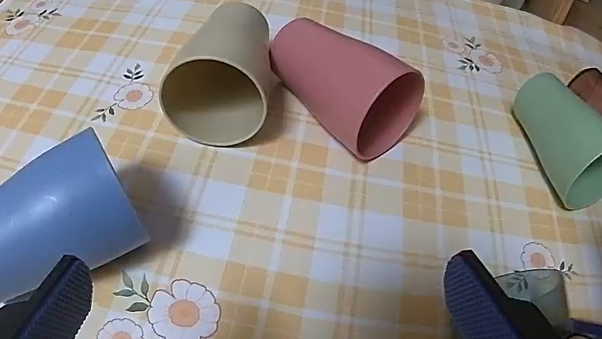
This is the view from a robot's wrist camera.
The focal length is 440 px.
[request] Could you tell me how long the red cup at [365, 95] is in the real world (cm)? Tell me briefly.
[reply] It's about 12.0 cm long.
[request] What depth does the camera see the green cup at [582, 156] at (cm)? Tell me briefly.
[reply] Approximately 25.5 cm.
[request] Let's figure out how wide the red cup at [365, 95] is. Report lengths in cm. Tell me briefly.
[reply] Roughly 6.3 cm.
